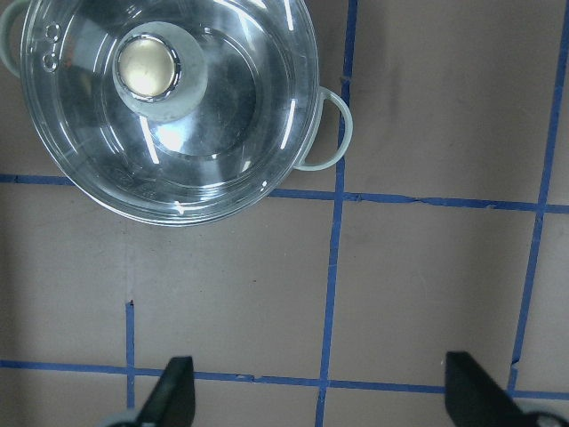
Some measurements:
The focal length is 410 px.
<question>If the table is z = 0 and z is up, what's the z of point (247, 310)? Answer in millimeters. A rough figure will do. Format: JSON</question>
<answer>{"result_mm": 0}</answer>
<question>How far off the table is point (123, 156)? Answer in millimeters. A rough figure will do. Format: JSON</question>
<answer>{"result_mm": 97}</answer>
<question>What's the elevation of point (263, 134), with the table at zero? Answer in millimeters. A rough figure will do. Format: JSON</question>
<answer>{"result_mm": 64}</answer>
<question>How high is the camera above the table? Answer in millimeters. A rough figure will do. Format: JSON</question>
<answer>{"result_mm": 477}</answer>
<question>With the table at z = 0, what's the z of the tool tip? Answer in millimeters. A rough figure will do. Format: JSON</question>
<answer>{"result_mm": 329}</answer>
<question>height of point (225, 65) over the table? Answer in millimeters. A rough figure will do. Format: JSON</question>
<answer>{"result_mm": 52}</answer>
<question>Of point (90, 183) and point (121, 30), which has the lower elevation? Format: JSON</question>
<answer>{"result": "point (121, 30)"}</answer>
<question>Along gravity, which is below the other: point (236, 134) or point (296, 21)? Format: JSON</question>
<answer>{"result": "point (236, 134)"}</answer>
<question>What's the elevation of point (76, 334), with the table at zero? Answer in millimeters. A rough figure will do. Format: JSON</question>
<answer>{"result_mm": 0}</answer>
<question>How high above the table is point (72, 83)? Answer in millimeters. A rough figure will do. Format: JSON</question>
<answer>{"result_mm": 113}</answer>
